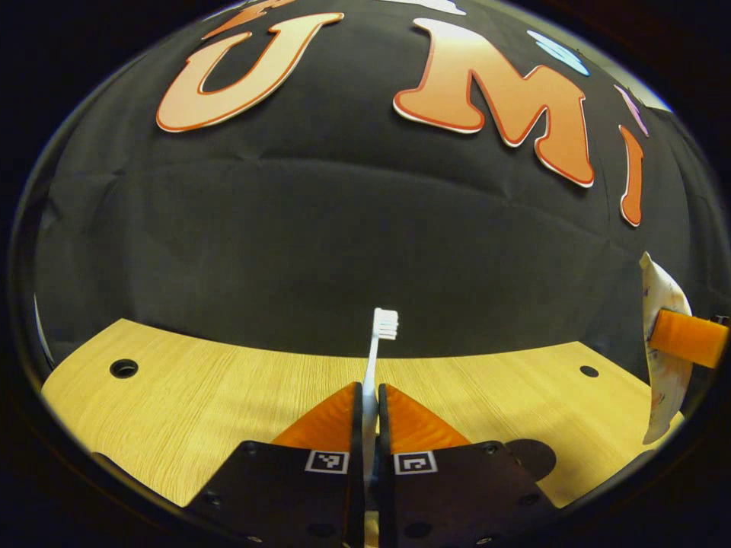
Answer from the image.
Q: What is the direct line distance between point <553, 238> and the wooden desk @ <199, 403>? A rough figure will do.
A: 60 centimeters or so.
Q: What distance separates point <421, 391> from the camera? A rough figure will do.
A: It's about 32 centimeters away.
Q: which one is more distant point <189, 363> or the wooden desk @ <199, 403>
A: Looks like point <189, 363>.
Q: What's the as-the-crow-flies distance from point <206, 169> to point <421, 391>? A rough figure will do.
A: It comes to 48 centimeters.
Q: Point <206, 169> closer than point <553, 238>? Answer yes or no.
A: Yes
